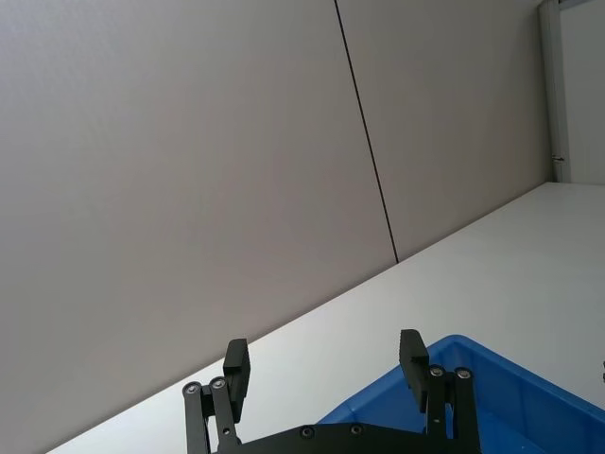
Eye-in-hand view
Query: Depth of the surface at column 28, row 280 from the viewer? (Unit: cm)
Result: About 42.2cm
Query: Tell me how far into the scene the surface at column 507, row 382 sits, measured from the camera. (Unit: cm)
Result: About 29.8cm
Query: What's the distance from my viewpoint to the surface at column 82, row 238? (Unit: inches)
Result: About 17.3in
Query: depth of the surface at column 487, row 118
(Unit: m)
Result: About 0.685m
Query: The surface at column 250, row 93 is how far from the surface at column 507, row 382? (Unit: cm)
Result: About 43.5cm
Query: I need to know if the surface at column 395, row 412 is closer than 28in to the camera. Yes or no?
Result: Yes
